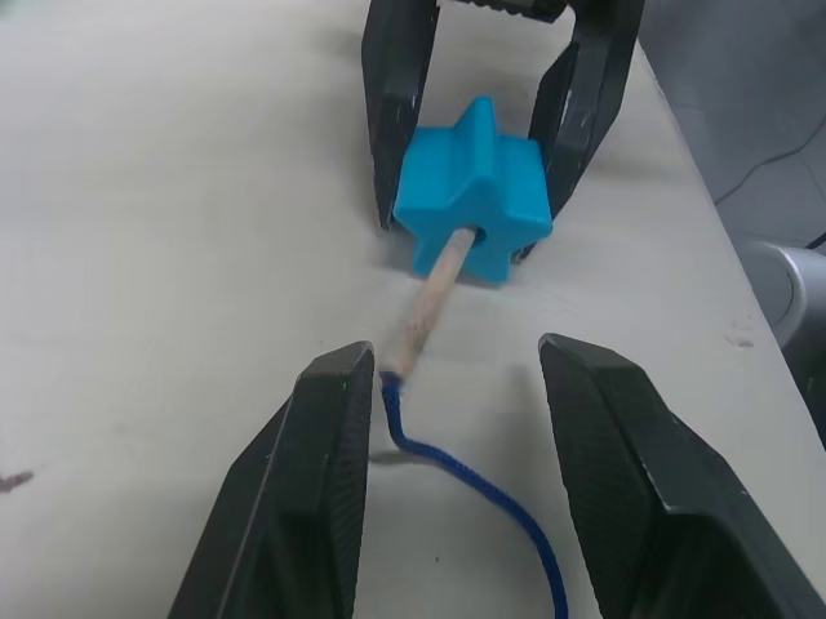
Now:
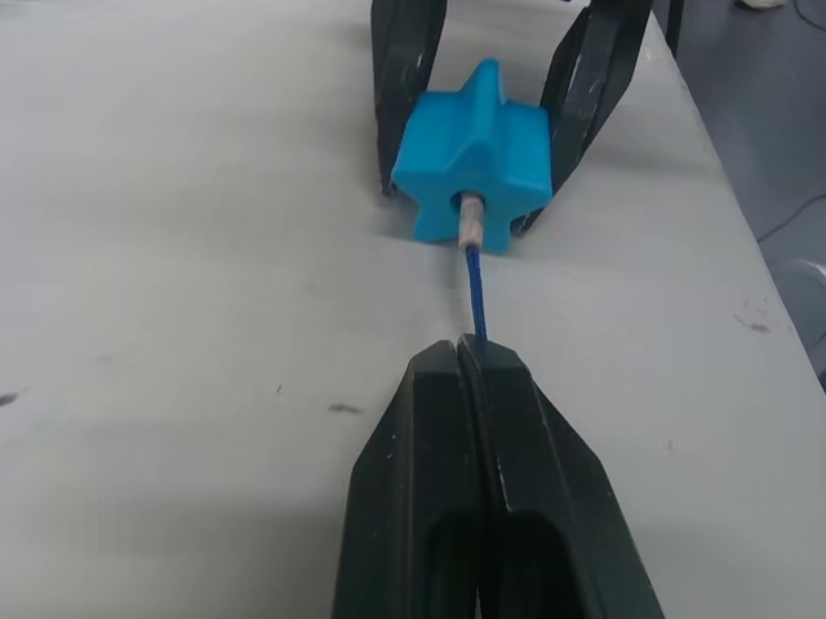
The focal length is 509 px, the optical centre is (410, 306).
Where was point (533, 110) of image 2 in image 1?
[525, 142]
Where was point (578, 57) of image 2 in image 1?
[569, 92]
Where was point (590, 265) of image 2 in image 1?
[586, 288]
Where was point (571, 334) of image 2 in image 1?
hidden
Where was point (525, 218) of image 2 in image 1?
[525, 247]
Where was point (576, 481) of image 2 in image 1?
on the gripper
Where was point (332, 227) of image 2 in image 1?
[332, 264]
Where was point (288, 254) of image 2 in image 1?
[291, 297]
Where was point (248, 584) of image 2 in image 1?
out of view
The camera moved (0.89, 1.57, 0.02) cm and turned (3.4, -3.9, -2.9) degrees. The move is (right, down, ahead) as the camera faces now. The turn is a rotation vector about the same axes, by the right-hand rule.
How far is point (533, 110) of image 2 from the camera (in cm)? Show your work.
Match in image 1: (525, 142)
Lens distortion: small
With the camera's turn undone = (525, 142) rotated by (-3.4, 3.9, 2.9) degrees = (567, 179)
Shift in y = 179 - 110 = 69 px
Pixels from centre = 179 - 306 = -127 px
Depth = (focal length × move down - pixels from centre × move ahead) / shift = (509 × 1.57 - (-127) × 0.02) / 69 = (799.13 - (-2.54)) / 69 = 801.67 / 69 = 11.6 cm
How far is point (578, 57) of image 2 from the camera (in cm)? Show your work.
Match in image 1: (569, 92)
Lens distortion: small
With the camera's turn undone = (569, 92) rotated by (-3.4, 3.9, 2.9) degrees = (614, 131)
Shift in y = 131 - 57 = 74 px
Pixels from centre = 131 - 306 = -175 px
Depth = (focal length × move down - pixels from centre × move ahead) / shift = (509 × 1.57 - (-175) × 0.02) / 74 = (799.13 - (-3.5)) / 74 = 802.63 / 74 = 10.8 cm
